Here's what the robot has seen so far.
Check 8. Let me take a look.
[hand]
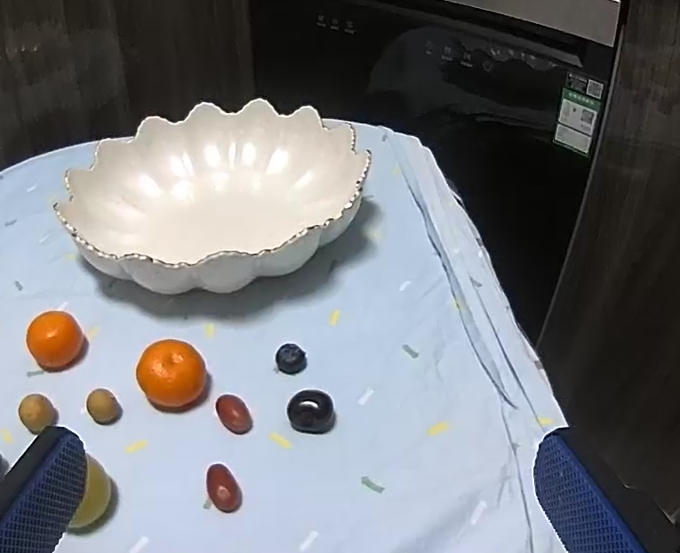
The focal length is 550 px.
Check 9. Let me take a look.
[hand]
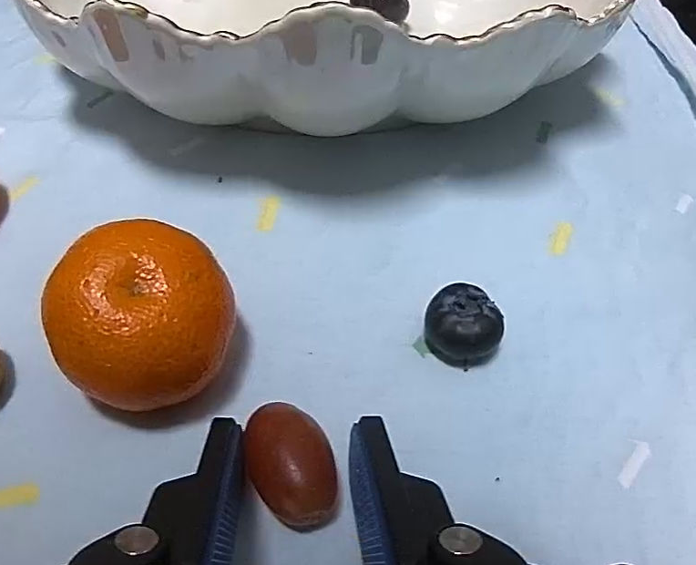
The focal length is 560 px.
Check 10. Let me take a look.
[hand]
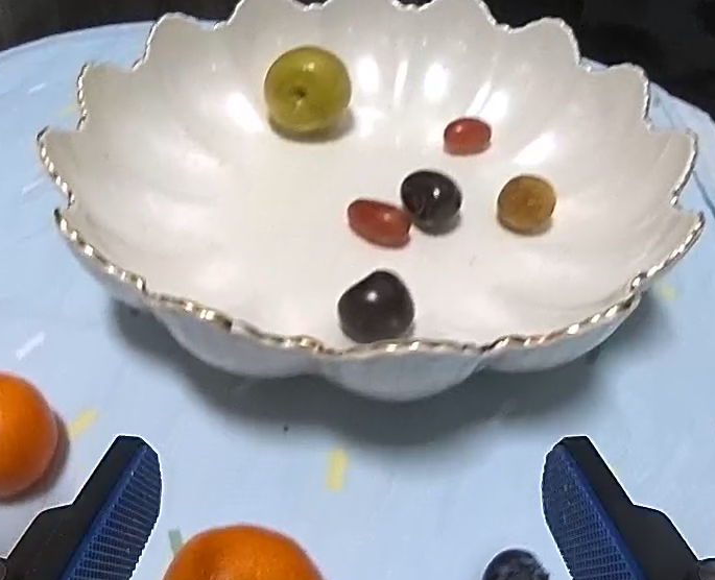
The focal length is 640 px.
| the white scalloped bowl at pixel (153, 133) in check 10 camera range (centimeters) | 31.3 |
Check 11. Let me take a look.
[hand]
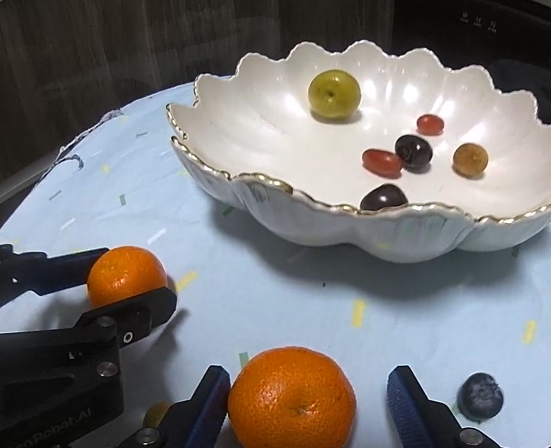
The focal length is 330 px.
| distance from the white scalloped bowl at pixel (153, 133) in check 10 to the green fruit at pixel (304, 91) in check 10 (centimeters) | 8.2 |
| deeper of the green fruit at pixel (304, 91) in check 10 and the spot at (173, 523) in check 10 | green fruit at pixel (304, 91) in check 10 |
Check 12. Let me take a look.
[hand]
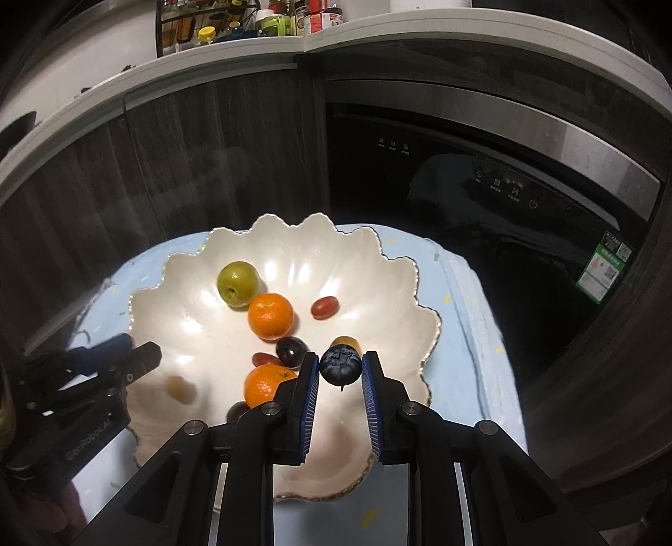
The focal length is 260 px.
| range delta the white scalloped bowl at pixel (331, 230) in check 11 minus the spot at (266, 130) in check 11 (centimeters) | -14.5 |
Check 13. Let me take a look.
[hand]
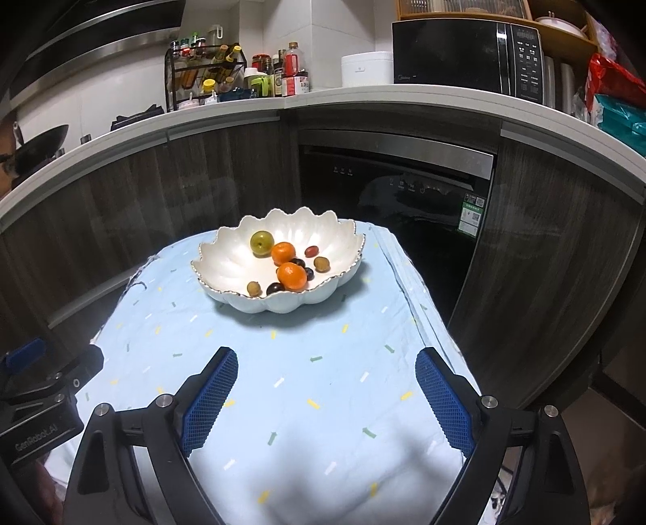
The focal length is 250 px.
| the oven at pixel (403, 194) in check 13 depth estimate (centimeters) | 53.3 |
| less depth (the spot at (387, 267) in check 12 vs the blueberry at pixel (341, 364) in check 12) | blueberry at pixel (341, 364) in check 12 |
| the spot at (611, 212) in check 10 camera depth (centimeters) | 28.3 |
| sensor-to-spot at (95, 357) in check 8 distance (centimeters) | 38.7 |
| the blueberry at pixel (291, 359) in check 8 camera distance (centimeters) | 37.5 |
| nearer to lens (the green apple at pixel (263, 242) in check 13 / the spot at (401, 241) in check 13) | green apple at pixel (263, 242) in check 13 |
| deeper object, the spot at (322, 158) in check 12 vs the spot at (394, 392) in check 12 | spot at (322, 158) in check 12 |
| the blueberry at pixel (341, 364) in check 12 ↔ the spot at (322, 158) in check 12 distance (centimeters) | 57.2 |
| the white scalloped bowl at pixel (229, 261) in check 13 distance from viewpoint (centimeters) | 44.8 |
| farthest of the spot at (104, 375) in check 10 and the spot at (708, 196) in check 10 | spot at (708, 196) in check 10 |
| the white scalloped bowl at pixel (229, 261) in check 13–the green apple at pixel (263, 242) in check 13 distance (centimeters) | 7.3 |
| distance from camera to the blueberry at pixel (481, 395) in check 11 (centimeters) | 10.3 |
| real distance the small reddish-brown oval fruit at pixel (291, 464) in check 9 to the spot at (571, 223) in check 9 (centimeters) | 12.6 |
